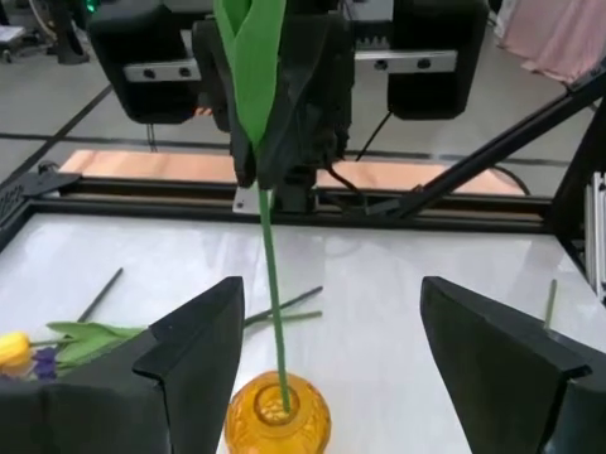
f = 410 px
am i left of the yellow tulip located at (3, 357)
Nope
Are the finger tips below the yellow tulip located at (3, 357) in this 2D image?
Nope
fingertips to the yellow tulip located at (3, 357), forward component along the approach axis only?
Approximately 8.3 in
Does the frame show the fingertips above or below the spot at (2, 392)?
Above
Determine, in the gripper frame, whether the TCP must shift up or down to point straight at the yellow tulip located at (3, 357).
Down
